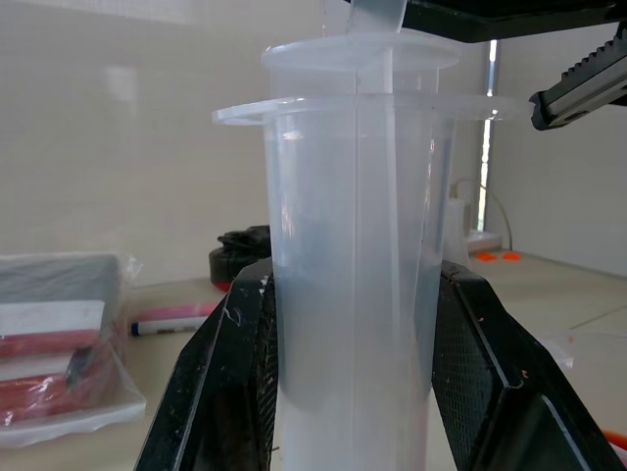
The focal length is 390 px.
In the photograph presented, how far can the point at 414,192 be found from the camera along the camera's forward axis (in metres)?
0.071

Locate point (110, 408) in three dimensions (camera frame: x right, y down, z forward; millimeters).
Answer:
(-137, 114, 254)

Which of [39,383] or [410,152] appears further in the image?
[39,383]

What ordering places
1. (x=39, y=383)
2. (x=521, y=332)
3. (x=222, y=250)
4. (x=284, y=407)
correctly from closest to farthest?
(x=521, y=332)
(x=284, y=407)
(x=39, y=383)
(x=222, y=250)

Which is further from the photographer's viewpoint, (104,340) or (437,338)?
(104,340)

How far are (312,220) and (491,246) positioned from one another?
2.358 feet

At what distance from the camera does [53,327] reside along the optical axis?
0.275m

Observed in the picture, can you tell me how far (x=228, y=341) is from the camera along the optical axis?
0.065 metres

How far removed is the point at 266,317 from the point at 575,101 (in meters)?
0.094

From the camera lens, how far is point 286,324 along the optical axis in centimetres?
8.3

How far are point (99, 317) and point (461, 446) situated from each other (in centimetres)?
31.9

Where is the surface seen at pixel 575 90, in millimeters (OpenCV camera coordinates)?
(66, -37, 97)

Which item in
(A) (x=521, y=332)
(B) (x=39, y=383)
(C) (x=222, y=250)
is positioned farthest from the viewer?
(C) (x=222, y=250)

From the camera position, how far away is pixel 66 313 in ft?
0.943

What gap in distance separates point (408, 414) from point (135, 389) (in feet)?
0.855

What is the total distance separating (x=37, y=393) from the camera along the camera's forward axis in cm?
24.4

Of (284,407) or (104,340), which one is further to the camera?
(104,340)

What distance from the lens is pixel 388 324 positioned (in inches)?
3.00

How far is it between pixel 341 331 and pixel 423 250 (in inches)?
0.90

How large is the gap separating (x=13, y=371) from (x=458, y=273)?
29.4 centimetres

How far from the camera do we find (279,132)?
0.076 meters

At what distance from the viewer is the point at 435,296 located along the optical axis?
3.06 inches

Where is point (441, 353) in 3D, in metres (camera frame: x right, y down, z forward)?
(0.026, 0.024, 0.080)
